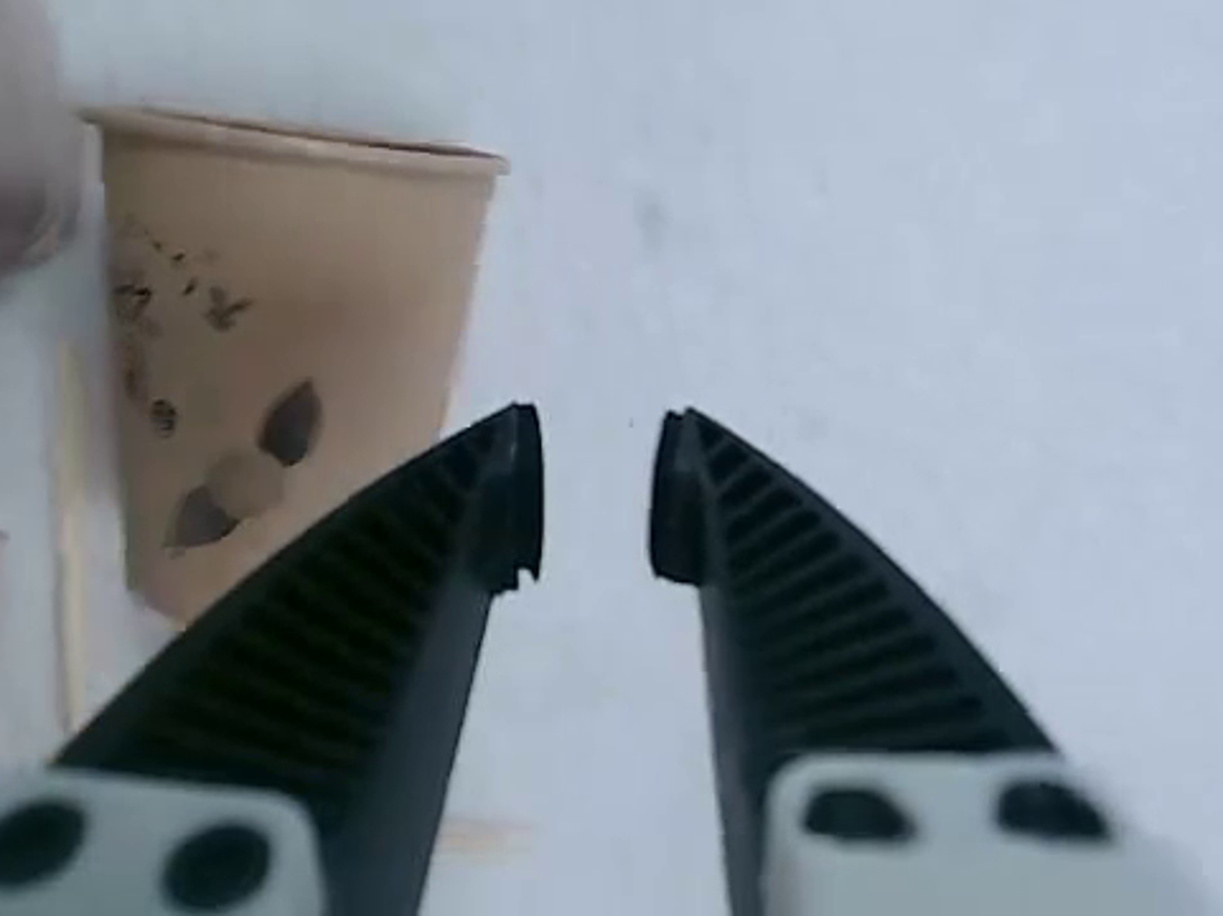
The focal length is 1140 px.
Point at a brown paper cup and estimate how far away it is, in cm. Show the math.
Location: (291, 260)
Endpoints: (117, 367), (462, 336)
Size in pixels = √((462 − 117)² + (367 − 336)²) = 346 px
Physical size ≈ 5.8 cm
Depth = focal length × physical size / size in pixels = 1140 × 5.8 / 346 = 19.1 cm
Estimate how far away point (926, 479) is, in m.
0.25
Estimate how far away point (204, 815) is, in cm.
7.5
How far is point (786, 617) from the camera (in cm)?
10.0
